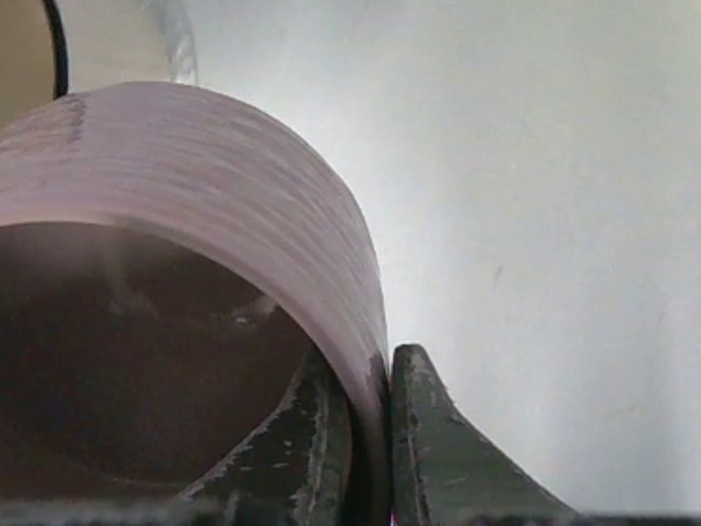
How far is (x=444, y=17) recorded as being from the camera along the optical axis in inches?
10.85

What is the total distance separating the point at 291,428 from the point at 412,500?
0.026 meters

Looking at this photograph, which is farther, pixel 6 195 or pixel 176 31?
pixel 176 31

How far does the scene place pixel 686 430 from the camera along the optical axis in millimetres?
293

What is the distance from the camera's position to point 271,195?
0.407 ft

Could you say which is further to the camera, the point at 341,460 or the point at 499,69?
the point at 499,69

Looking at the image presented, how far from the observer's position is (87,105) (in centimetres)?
13.5

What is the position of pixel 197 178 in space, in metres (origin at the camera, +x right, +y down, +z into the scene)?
(-0.021, -0.012, 0.115)

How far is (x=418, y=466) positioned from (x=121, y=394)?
92 mm

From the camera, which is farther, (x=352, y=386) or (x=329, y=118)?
(x=329, y=118)

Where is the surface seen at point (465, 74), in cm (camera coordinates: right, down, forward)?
(4.0, -6.4, 27.8)

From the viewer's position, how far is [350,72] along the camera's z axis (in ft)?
0.924

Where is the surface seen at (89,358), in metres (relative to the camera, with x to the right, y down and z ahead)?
(-0.052, 0.019, 0.163)

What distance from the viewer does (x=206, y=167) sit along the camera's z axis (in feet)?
0.391

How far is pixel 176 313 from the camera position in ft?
0.545

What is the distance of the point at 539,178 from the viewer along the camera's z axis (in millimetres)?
282

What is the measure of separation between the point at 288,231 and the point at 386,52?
0.579 feet

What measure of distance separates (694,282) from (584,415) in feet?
0.202

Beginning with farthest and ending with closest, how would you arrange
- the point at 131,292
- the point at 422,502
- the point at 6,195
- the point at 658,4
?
the point at 658,4 → the point at 131,292 → the point at 6,195 → the point at 422,502

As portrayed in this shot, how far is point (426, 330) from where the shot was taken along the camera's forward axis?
295 millimetres

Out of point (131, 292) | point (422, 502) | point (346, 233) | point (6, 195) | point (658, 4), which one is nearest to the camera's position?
point (422, 502)

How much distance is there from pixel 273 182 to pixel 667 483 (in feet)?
0.766

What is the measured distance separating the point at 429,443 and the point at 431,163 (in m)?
0.197
